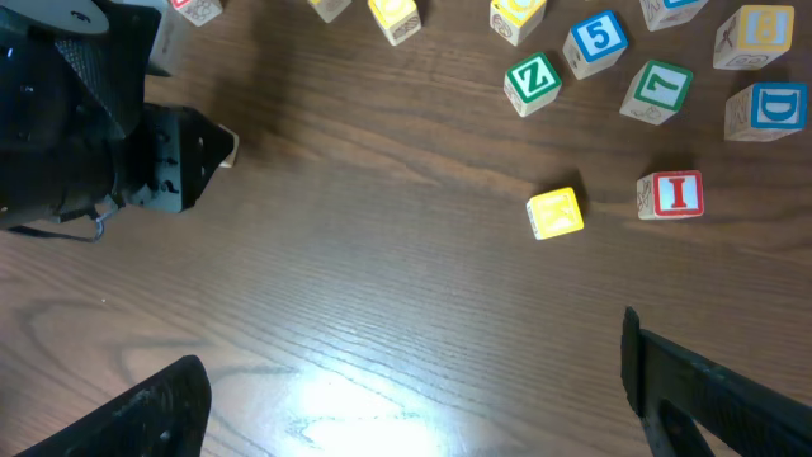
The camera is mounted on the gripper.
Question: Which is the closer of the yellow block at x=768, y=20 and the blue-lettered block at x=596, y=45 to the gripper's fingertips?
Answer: The blue-lettered block

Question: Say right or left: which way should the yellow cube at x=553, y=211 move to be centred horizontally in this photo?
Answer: Left

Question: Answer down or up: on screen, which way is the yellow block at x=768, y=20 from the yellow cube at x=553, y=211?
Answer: Up

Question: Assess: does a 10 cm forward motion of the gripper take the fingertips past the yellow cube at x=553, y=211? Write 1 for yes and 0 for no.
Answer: 0

